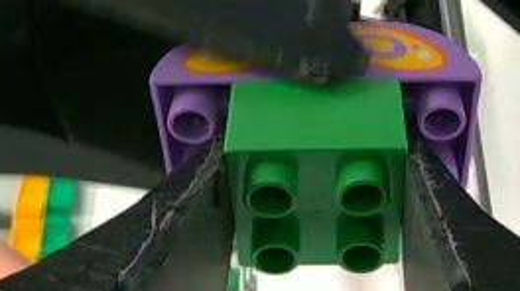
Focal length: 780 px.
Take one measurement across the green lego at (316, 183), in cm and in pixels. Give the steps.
Real size: about 3.5 cm
Endpoints: (316, 87), (316, 264)
Size in pixels = 264 - 87 = 177 px
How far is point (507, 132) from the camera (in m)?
0.54
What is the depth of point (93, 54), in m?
0.20
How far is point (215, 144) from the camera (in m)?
0.14
